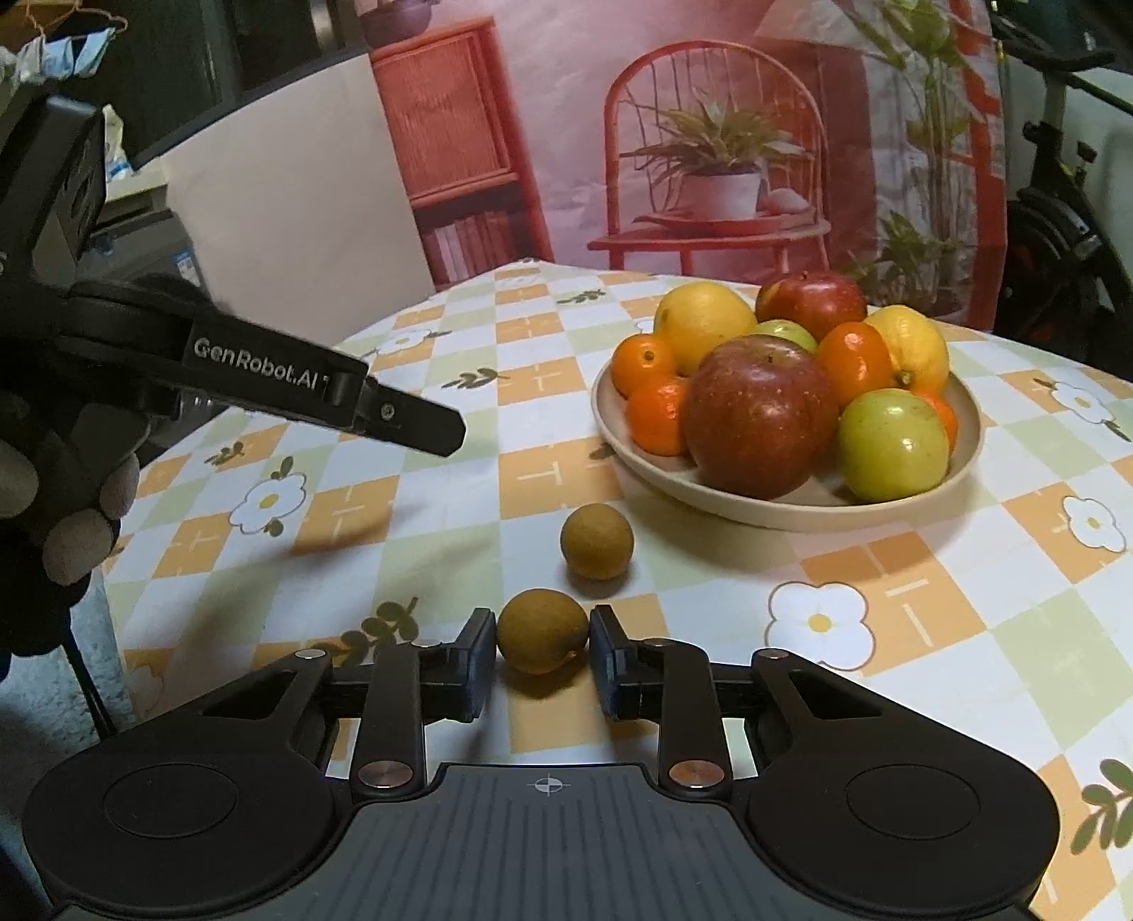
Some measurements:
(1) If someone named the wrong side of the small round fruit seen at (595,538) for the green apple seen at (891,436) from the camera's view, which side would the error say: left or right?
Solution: Left.
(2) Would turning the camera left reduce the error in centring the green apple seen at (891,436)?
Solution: No.
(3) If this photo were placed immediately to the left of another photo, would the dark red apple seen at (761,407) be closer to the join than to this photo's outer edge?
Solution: Yes.
